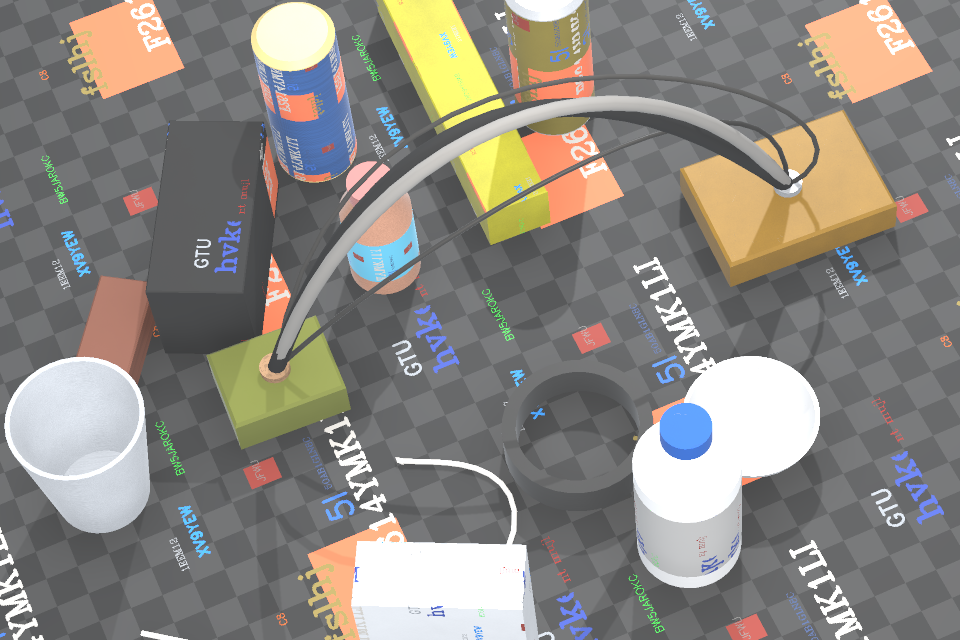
**Question:** Is distance camera to the block near (119, 325) smaller than 300 cm?
**Answer:** Yes.

**Question:** How far from the block near (119, 325) is the bottle near (382, 238) (cm)?
**Answer:** It comes to 18 cm.

**Question:** Quick one: depth of the bottle near (382, 238) (cm)?
**Answer:** About 185 cm from the camera.

**Question:** How far is the box near (212, 235) away from point (277, 196) (cm)?
**Answer:** approx 11 cm

**Question:** Find the depth of point (155, 37). (in cm)
**Answer:** Roughly 203 cm from the viewpoint.

